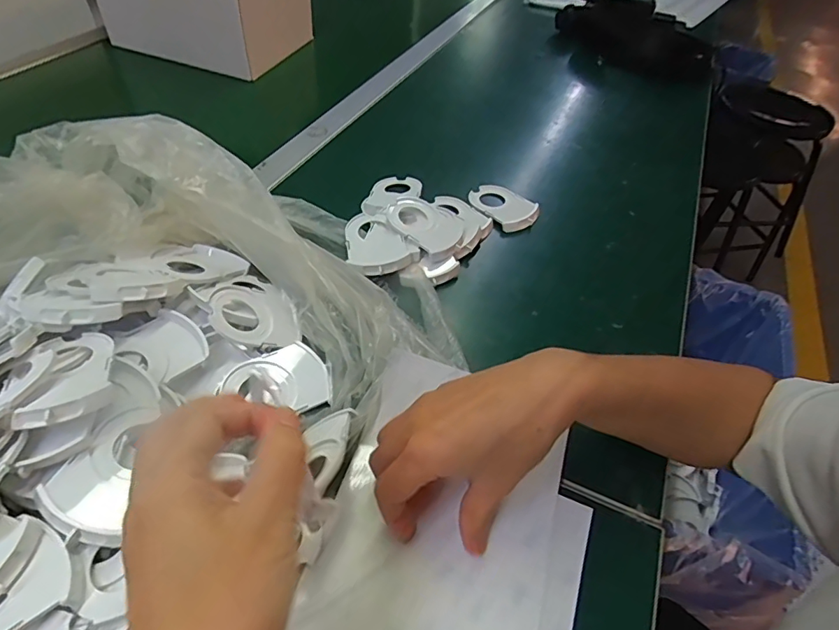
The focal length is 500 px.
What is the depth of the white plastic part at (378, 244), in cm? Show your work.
Endpoints: (346, 249), (419, 249)
Actual size ≈ 7.0 cm
Size in pixels = 419 - 346 = 73 px
Depth = focal length · actual size / size in pixels = 500 · 7.0 / 73 = 47.9 cm
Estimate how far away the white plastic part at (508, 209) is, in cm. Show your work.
Endpoints: (469, 192), (533, 223)
Actual size ≈ 8.0 cm
Size in pixels = √((533 - 469)² + (223 - 192)²) = 71 px
Depth = focal length · actual size / size in pixels = 500 · 8.0 / 71 = 56.3 cm
